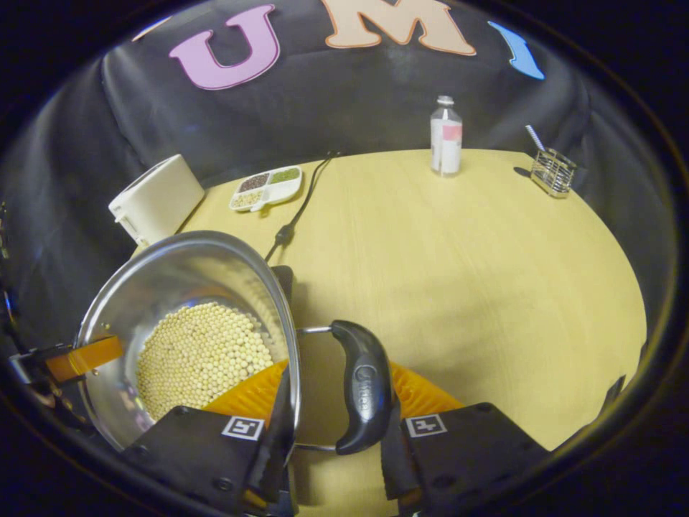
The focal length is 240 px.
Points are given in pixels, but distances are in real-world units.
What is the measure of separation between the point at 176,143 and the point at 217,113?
0.519 ft

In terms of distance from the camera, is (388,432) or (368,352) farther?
(368,352)

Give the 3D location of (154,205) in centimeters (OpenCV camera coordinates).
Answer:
(-35.4, -11.8, 31.6)

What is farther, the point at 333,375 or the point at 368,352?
the point at 333,375

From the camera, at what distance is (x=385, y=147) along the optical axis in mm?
542

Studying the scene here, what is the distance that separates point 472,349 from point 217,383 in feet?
0.812

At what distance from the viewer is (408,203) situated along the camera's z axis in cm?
37.7

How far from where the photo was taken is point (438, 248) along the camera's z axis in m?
0.300

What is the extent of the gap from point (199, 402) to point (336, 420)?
0.423 ft

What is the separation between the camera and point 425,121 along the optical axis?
472 mm

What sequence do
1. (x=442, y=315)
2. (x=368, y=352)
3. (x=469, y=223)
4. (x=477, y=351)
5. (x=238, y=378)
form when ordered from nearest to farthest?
1. (x=368, y=352)
2. (x=238, y=378)
3. (x=477, y=351)
4. (x=442, y=315)
5. (x=469, y=223)

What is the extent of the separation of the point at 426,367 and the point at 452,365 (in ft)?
0.090

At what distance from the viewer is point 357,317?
0.245 meters

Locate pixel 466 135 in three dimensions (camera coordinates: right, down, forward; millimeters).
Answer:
(346, -391, 495)

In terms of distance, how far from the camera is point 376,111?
45.2 cm

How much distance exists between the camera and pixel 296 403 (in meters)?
0.084

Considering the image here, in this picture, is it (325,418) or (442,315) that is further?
(442,315)

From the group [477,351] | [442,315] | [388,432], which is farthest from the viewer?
[442,315]

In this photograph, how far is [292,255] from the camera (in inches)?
12.78

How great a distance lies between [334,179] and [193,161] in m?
0.422

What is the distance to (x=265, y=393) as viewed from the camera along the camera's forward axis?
0.089m

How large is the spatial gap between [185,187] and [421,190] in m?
0.499

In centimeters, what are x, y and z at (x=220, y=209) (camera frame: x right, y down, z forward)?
(-26.6, -12.4, 44.1)
